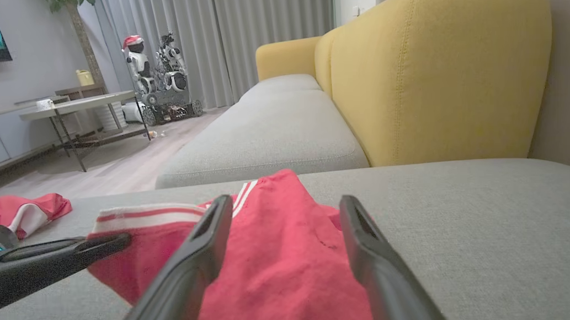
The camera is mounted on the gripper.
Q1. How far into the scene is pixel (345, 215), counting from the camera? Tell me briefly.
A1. Estimated at 9.9 cm.

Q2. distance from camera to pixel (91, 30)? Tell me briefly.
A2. Estimated at 335.0 cm.

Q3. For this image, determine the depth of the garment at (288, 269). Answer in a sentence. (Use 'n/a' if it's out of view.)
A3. It's about 18.2 cm away.

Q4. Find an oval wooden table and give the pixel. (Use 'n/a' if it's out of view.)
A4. n/a

